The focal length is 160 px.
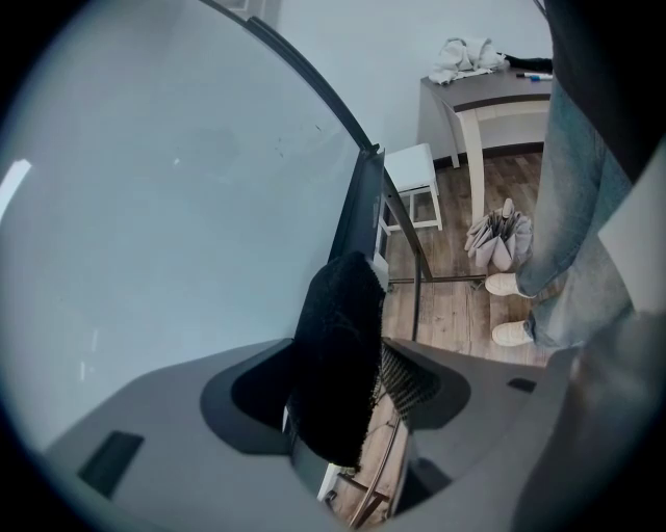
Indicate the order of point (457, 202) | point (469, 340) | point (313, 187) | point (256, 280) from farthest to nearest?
point (457, 202), point (469, 340), point (313, 187), point (256, 280)

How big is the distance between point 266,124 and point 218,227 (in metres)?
0.114

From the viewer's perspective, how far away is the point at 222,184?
0.289 ft

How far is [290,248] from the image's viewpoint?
5.14 inches

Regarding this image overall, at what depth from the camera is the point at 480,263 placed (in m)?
0.668

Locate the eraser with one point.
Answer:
(333, 321)

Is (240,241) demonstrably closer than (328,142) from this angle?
Yes

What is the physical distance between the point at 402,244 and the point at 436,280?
1.322 feet

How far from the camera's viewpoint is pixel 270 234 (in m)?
0.117

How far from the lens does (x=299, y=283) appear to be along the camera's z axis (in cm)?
13.4

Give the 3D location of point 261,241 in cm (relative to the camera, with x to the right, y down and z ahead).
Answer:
(-5.6, -1.7, 11.1)

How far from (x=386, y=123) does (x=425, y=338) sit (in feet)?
4.861

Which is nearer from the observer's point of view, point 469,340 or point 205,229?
point 205,229

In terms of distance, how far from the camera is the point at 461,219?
0.857 m

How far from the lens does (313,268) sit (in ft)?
0.488

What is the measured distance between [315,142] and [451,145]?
56.68 inches

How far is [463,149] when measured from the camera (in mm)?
880

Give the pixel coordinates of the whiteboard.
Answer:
[156, 208]

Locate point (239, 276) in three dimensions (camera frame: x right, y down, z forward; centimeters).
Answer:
(-6.5, 0.9, 9.7)
